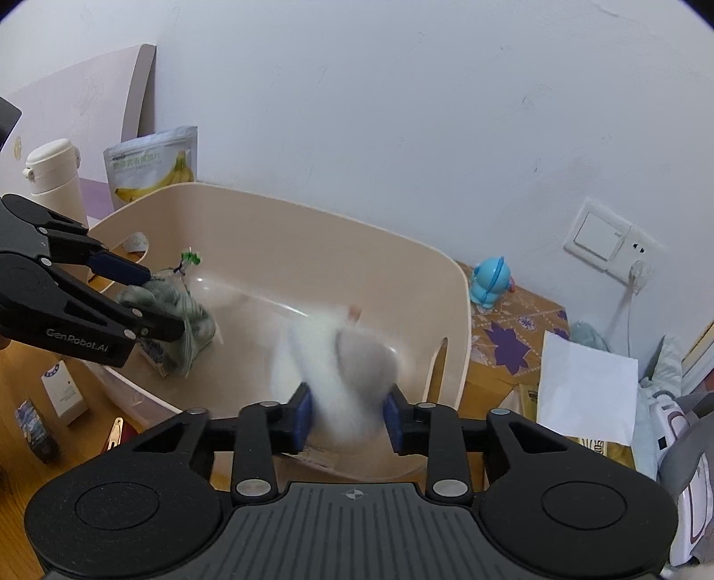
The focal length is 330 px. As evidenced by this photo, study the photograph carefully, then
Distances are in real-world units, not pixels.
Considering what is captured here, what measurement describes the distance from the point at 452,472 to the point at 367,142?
18.54 inches

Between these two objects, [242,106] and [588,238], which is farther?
[242,106]

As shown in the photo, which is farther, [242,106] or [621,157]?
[242,106]

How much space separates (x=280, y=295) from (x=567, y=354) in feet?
0.92

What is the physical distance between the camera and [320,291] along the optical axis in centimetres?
32.5

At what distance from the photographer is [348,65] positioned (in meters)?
0.37

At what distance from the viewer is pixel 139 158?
0.31 m

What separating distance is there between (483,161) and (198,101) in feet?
1.63

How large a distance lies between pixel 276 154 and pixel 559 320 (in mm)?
522

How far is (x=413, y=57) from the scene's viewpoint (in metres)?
0.34

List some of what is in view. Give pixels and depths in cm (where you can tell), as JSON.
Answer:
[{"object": "small box", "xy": [65, 393]}, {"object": "plush", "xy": [353, 357]}, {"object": "white flask", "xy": [54, 174]}, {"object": "wall socket", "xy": [607, 241], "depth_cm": 38.6}]

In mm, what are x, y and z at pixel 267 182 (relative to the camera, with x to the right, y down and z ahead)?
(-151, -227, 531)

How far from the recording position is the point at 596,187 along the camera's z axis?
13.95 inches

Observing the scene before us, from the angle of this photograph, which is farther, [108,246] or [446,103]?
[446,103]

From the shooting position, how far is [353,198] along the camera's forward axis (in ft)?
1.65

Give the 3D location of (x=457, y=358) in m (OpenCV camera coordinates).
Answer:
(0.062, 0.027, 0.194)

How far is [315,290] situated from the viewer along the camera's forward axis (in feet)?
1.07

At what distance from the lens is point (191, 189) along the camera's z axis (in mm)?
289
